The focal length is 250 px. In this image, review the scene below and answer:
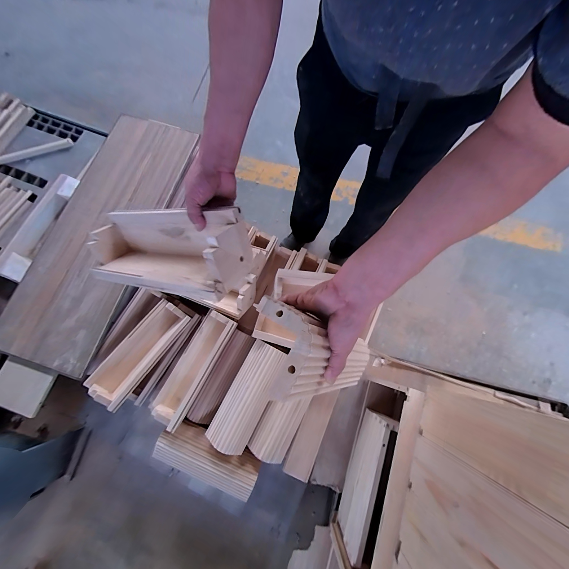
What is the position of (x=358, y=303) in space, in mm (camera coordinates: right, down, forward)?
(88, 22, 302)

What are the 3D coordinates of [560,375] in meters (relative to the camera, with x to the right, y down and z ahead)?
(1.163, 0.385, 1.070)

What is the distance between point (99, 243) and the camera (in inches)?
22.45

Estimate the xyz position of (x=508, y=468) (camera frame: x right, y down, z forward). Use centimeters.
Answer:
(33.2, 27.3, 37.7)

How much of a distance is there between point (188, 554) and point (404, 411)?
1.007 m

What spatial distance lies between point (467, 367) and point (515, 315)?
0.335 meters

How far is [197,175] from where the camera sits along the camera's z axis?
1.341 ft

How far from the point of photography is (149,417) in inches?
37.11

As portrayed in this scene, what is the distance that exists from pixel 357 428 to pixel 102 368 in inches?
35.72

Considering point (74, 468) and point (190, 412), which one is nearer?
point (190, 412)

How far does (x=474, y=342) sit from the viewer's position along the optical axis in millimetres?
1119

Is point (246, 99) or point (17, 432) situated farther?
point (17, 432)

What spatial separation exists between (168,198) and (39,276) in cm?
53.0

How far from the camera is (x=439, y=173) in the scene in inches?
10.86

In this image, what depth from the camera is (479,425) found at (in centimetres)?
45.9

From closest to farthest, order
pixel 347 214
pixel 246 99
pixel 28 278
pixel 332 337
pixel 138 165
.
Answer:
1. pixel 332 337
2. pixel 246 99
3. pixel 28 278
4. pixel 138 165
5. pixel 347 214

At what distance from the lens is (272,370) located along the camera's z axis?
79.2cm

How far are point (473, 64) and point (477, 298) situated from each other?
1211 millimetres

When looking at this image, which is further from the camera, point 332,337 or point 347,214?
point 347,214

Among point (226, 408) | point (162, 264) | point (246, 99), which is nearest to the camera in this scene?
point (246, 99)

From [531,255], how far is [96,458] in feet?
6.817

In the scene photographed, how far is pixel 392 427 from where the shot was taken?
2.329 feet

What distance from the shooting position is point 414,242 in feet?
0.904
